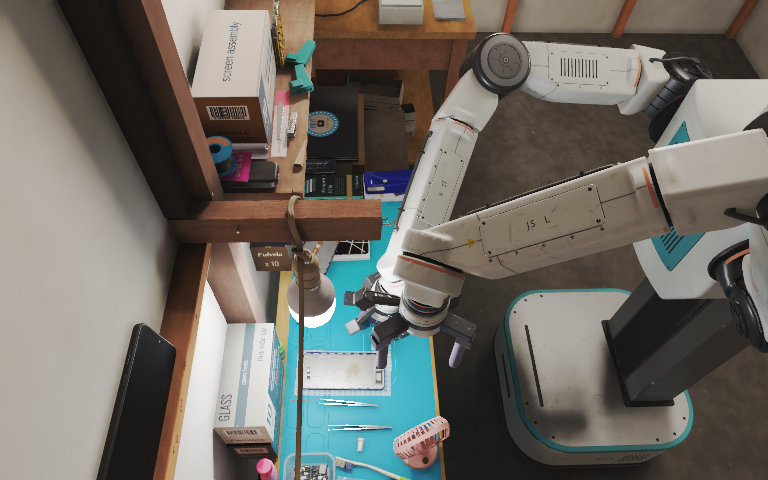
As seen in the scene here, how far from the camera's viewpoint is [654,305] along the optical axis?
54.82 inches

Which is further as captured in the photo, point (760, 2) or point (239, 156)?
point (760, 2)

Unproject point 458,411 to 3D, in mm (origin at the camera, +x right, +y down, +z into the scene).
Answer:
(241, 554, 1771)

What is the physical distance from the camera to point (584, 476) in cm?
167.2

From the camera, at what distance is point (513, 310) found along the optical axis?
1694 mm

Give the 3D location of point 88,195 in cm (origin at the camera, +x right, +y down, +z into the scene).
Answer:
(-25.2, -3.8, 46.9)

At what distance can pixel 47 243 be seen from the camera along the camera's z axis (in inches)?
15.98

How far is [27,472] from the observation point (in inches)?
14.91

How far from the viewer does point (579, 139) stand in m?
2.487

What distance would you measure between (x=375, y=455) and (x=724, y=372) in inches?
57.60

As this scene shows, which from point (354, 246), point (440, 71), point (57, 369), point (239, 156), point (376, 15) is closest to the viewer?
point (57, 369)

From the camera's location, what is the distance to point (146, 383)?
0.552 m

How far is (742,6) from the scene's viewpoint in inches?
111.79

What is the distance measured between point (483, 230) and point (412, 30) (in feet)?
3.727

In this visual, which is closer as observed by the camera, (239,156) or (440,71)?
(239,156)

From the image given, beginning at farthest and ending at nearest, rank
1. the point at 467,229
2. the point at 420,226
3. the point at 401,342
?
1. the point at 401,342
2. the point at 420,226
3. the point at 467,229

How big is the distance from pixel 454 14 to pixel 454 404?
1215 mm

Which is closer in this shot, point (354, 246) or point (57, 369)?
point (57, 369)

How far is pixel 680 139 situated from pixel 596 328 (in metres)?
0.862

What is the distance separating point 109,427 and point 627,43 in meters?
3.099

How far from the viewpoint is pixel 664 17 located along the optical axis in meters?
2.883

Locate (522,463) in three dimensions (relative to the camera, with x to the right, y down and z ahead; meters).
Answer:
(0.426, 0.687, 1.687)

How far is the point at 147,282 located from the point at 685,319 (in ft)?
3.812
